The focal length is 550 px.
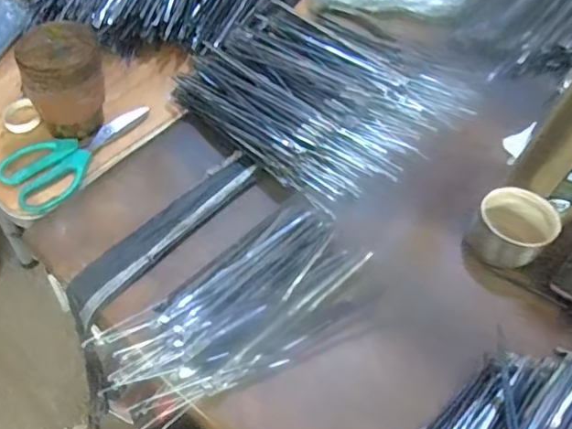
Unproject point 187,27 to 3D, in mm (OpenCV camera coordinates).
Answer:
(-127, -230, 688)

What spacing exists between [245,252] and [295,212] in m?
0.07

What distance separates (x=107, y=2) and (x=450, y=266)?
503mm

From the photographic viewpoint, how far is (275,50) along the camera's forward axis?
0.66m

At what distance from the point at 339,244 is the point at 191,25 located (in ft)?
1.15

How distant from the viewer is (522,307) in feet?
1.76

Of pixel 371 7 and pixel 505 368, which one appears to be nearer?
pixel 505 368

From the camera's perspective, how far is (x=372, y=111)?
2.049 ft

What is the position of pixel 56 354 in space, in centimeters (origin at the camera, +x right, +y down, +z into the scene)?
(-46.9, 28.6, 103.9)

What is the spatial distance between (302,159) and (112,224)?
200mm

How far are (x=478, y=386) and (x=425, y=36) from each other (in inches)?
17.79

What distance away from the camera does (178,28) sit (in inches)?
26.90

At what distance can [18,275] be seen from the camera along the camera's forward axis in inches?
44.17

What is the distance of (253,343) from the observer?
463 mm

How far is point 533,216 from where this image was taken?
0.54m

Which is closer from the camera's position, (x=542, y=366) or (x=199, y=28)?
(x=542, y=366)

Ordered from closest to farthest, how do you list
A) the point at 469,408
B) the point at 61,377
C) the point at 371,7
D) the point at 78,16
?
the point at 469,408 → the point at 78,16 → the point at 371,7 → the point at 61,377

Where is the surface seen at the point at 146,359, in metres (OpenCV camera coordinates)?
(-0.117, 0.121, 0.440)

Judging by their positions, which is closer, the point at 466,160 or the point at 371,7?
the point at 466,160

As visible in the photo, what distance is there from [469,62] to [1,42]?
0.58 m

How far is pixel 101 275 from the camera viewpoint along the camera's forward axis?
1.626 feet

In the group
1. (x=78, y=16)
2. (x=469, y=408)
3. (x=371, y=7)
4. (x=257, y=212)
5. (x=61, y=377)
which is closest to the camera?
(x=469, y=408)

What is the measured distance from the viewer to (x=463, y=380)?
469 mm
